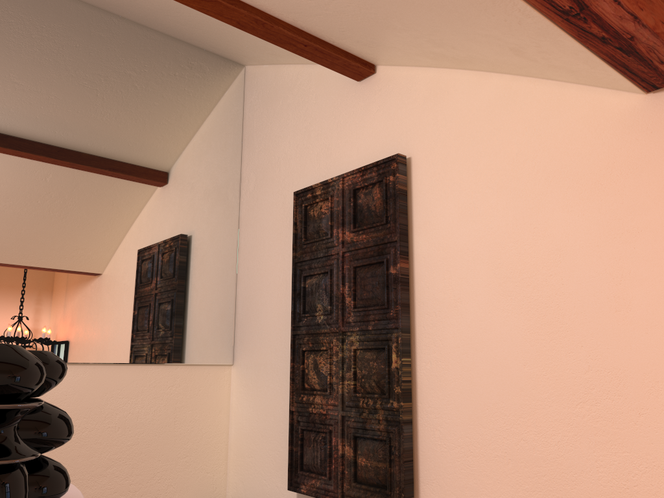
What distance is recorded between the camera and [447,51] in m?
1.86

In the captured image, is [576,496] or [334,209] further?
[334,209]

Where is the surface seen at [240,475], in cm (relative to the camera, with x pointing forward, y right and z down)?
(277, -44, 98)

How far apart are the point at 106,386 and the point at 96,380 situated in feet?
0.16

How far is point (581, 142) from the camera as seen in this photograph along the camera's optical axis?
166cm

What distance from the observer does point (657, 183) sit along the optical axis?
4.87ft

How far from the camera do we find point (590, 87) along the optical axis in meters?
1.67

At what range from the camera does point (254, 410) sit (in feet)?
8.97

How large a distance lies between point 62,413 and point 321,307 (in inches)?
64.6

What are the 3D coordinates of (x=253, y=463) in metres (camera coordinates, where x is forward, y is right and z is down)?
(2.70, -0.37, 0.90)

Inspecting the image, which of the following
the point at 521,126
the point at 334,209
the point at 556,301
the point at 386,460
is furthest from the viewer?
the point at 334,209

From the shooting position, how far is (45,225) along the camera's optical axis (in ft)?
7.94

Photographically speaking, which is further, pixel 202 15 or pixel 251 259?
pixel 251 259

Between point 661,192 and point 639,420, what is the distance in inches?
23.0

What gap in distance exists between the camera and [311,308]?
2.40m

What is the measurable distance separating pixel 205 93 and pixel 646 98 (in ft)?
7.24

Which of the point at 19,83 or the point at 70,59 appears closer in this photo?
the point at 19,83

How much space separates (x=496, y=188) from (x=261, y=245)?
135 cm

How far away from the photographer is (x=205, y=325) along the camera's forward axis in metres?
2.84

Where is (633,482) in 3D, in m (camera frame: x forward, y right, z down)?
(1.44, 0.76, 0.53)

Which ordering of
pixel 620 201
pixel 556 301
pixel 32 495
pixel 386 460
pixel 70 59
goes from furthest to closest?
pixel 70 59 → pixel 386 460 → pixel 556 301 → pixel 620 201 → pixel 32 495

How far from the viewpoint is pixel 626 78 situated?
4.81ft

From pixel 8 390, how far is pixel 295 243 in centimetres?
200
